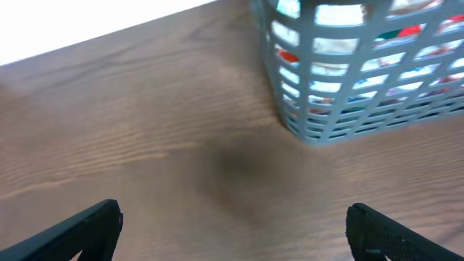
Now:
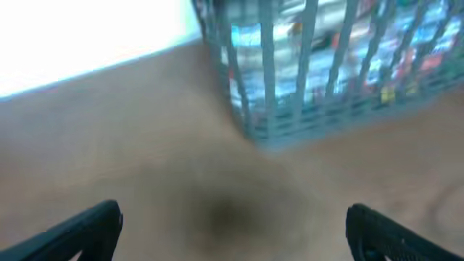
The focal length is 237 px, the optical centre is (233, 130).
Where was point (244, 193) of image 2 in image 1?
[285, 193]
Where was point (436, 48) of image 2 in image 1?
out of view
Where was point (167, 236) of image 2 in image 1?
[204, 230]
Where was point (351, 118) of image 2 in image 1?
[420, 119]
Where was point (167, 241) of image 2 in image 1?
[204, 235]
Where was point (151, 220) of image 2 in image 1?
[186, 211]
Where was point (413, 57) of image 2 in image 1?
out of view
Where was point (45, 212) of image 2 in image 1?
[81, 191]
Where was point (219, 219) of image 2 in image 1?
[258, 218]
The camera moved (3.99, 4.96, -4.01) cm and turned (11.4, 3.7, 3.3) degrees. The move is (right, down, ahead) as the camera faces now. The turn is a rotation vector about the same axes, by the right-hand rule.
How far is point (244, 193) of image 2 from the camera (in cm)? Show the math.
In image 1: (285, 193)
Lens distortion: small
Without the rotation = (285, 193) rotated by (-11.4, -3.7, -3.3) degrees = (278, 243)
Parallax in y = 243 − 193 = 50 px
Pixels from centre = 243 − 130 = 113 px
Depth = (focal length × move down − pixels from centre × move ahead) / parallax = (237 × 4.96 − 113 × (-4.01)) / 50 = (1175.52 − (-453.13)) / 50 = 1628.65 / 50 = 32.6 cm
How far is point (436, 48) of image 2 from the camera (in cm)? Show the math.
In image 1: out of view, so can't triangulate
Depth by eye ≈ 25.2 cm
